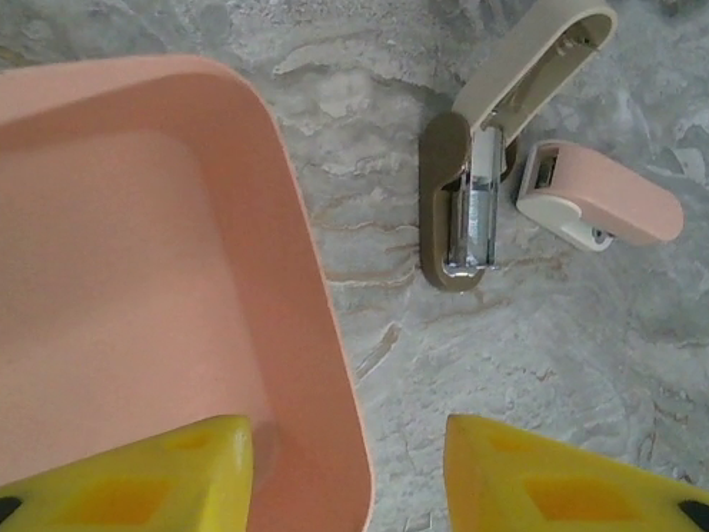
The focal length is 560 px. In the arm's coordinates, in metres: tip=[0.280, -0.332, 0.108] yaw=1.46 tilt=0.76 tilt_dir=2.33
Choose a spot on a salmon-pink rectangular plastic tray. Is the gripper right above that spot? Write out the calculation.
Salmon-pink rectangular plastic tray: pixel (312, 306)
Spot straight below the gripper: (198, 381)
Offset right in the image ≈ 0.019 m
Offset up in the image ≈ 0.022 m
Image right, in the arm's axes = (cos(yaw), sin(yaw)) = (cos(1.46), sin(1.46)) = (0.111, 0.994)
Image up, in the arm's axes = (-sin(yaw), cos(yaw)) = (-0.994, 0.111)
Move = offset right × image right + offset up × image up = 0.019 × (0.111, 0.994) + 0.022 × (-0.994, 0.111) = (-0.020, 0.021) m
Target = tip + move = (0.280, -0.332) + (-0.020, 0.021) = (0.260, -0.311) m
Length of the move = √((-0.020)² + 0.021²) = 0.029 m
Lined up (within 0.02 m)? 0.029 ≥ 0.02, so no
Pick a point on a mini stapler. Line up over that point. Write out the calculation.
Mini stapler: pixel (476, 199)
Spot straight below the gripper: (198, 381)
Offset right in the image ≈ 0.095 m
Offset up in the image ≈ 0.060 m
Image right, in the arm's axes = (cos(yaw), sin(yaw)) = (cos(1.46), sin(1.46)) = (0.111, 0.994)
Image up, in the arm's axes = (-sin(yaw), cos(yaw)) = (-0.994, 0.111)
Move = offset right × image right + offset up × image up = 0.095 × (0.111, 0.994) + 0.060 × (-0.994, 0.111) = (-0.049, 0.101) m
Target = tip + move = (0.280, -0.332) + (-0.049, 0.101) = (0.231, -0.231) m
Length of the move = √((-0.049)² + 0.101²) = 0.112 m
Lined up before moving (within 0.02 m)? 0.112 ≥ 0.02, so no
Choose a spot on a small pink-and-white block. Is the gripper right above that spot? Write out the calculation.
Small pink-and-white block: pixel (598, 195)
Spot straight below the gripper: (198, 381)
Offset right in the image ≈ 0.147 m
Offset up in the image ≈ 0.065 m
Image right, in the arm's axes = (cos(yaw), sin(yaw)) = (cos(1.46), sin(1.46)) = (0.111, 0.994)
Image up, in the arm's axes = (-sin(yaw), cos(yaw)) = (-0.994, 0.111)
Move = offset right × image right + offset up × image up = 0.147 × (0.111, 0.994) + 0.065 × (-0.994, 0.111) = (-0.048, 0.153) m
Target = tip + move = (0.280, -0.332) + (-0.048, 0.153) = (0.232, -0.179) m
Length of the move = √((-0.048)² + 0.153²) = 0.160 m
Lined up (within 0.02 m)? 0.160 ≥ 0.02, so no
